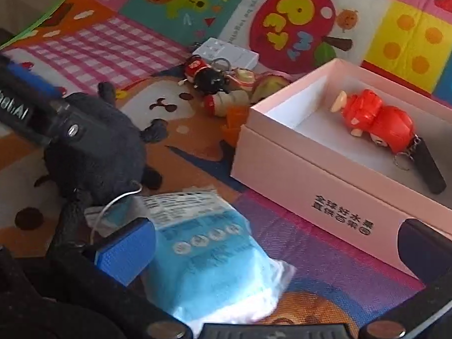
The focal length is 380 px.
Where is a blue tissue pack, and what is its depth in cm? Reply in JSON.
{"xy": [211, 255], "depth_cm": 18.3}
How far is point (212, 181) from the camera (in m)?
0.307
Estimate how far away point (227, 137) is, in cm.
35.3
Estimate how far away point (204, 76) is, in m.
0.418
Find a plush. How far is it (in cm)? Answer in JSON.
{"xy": [95, 145], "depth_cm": 18.8}
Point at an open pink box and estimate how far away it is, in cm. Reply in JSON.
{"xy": [320, 190], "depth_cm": 27.2}
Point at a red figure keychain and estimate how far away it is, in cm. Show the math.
Position in the image: (375, 120)
Endpoints: (338, 94), (436, 165)
Size in the image = √((436 - 338)² + (165 - 94)²) = 121 px
Physical size ≈ 13.3 cm
Distance = focal length · physical size / size in the image = 380 · 13.3 / 121 = 41.8 cm
